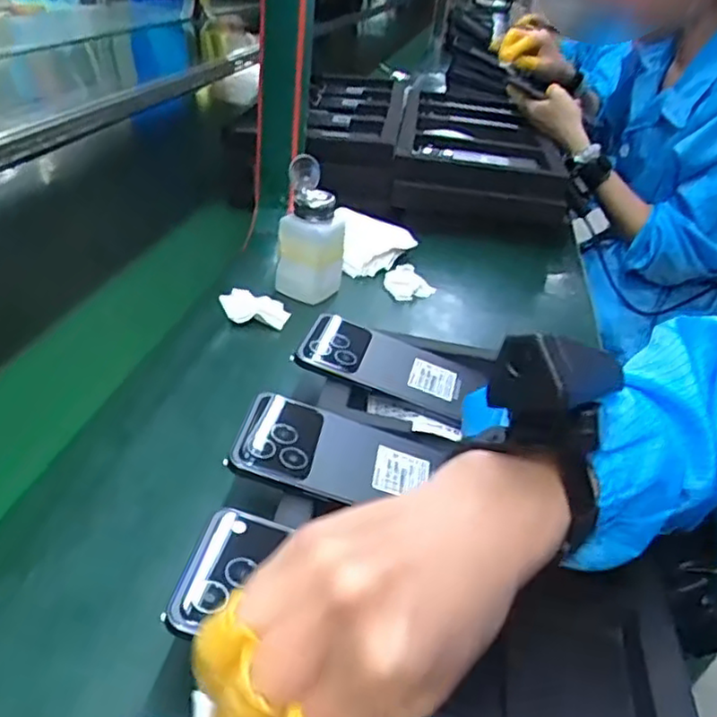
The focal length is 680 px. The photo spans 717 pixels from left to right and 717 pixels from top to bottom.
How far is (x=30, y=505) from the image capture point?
419mm

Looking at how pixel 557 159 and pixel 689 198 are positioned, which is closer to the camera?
pixel 689 198

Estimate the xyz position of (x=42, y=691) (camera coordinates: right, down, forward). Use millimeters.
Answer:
(-145, 153, 311)

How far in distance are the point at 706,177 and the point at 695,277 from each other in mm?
164

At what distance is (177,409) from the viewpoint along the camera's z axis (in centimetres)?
49.8

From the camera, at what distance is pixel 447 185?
84.3cm

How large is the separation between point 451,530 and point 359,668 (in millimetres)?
60

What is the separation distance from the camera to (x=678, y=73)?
90.1cm

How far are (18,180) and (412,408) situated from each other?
6.081 feet

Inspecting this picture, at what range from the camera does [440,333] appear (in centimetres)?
65.7

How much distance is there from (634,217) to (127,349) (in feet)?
2.599

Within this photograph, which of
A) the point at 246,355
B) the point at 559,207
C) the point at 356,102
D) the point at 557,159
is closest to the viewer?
the point at 246,355

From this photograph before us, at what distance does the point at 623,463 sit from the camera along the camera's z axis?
29.7cm

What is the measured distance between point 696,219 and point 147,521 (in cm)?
77.9

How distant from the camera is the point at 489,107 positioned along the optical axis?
109.3cm

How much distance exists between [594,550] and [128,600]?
9.39 inches

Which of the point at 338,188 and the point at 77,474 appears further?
the point at 338,188

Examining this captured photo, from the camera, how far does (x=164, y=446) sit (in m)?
0.464

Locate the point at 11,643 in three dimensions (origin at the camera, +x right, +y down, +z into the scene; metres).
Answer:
(-0.169, 0.138, 0.329)

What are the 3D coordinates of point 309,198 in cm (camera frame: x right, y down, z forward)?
(-4.6, -15.0, 63.5)

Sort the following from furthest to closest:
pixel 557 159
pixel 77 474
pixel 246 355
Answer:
1. pixel 557 159
2. pixel 246 355
3. pixel 77 474

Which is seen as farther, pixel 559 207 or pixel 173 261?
pixel 559 207

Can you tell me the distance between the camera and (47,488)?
1.419ft
